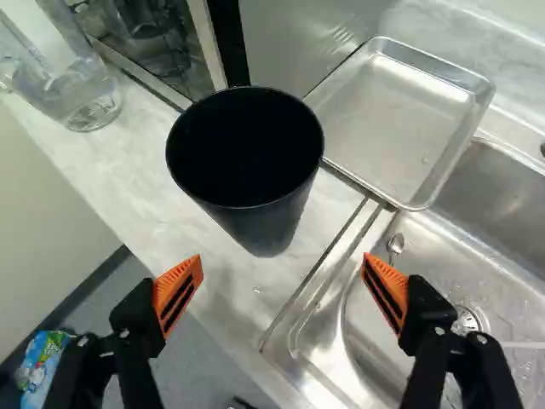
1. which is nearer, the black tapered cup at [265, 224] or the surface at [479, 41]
The black tapered cup at [265, 224].
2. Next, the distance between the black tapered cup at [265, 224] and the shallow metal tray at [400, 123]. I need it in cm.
31.0 cm.
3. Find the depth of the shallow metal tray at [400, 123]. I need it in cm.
30.9 cm.
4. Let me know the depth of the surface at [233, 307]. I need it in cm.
22.3 cm.
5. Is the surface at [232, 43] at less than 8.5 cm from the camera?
Nope.
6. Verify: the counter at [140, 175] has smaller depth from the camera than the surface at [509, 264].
Yep.
